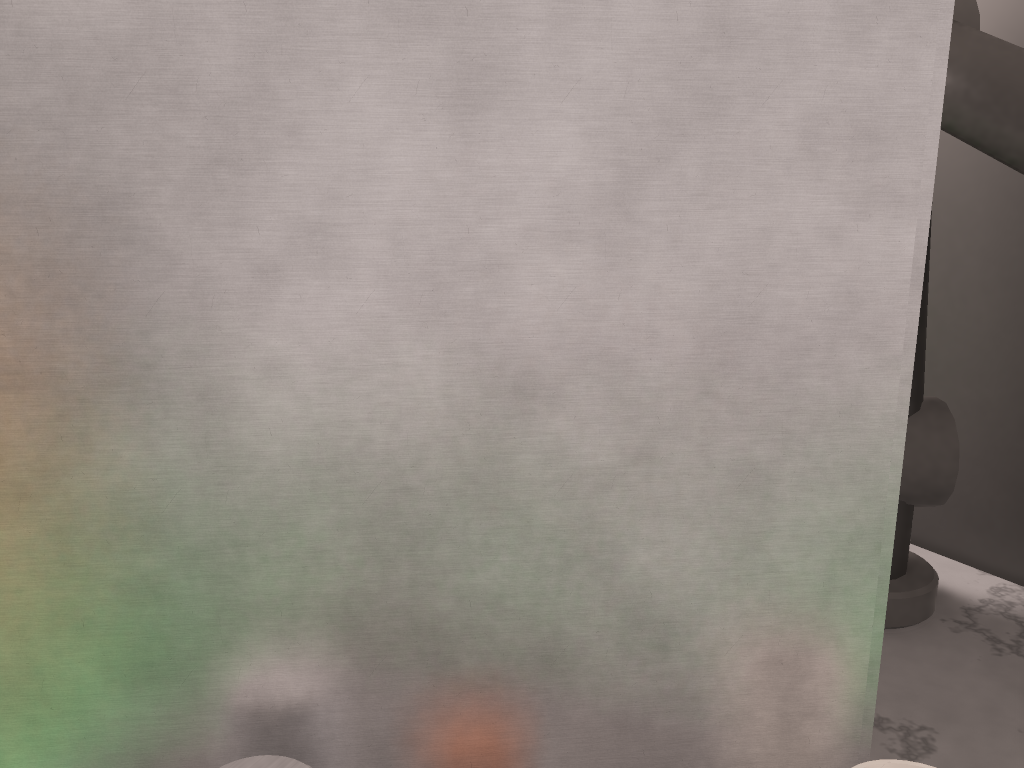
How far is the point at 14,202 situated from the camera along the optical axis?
16.26 inches

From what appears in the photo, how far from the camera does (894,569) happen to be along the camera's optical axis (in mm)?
854

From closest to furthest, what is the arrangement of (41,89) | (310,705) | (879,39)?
1. (41,89)
2. (879,39)
3. (310,705)

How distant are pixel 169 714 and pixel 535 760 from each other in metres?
0.191

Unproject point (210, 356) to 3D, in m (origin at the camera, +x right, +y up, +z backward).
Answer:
(-0.138, 0.013, -0.439)

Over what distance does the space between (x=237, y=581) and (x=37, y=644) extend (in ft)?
0.329

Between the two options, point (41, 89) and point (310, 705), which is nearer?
point (41, 89)

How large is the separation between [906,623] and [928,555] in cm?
17.9

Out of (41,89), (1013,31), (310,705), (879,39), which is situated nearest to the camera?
(41,89)

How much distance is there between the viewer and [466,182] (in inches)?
17.08

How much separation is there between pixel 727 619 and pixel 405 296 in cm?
24.0

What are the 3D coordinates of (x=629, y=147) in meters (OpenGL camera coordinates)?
(0.054, 0.108, -0.439)

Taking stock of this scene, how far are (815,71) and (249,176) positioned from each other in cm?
26.1

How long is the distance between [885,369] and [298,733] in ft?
1.154

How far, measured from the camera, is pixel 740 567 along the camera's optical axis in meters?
0.499

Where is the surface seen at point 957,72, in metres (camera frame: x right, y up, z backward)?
(0.336, 0.235, -0.722)

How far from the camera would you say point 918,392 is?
830 millimetres

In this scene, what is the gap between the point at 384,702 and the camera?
0.493 meters

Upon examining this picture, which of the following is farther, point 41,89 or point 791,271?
point 791,271

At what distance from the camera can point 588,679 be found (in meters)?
0.505

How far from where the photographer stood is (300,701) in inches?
19.20

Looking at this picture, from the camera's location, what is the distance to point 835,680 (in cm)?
52.3

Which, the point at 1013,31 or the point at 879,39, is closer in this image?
the point at 879,39
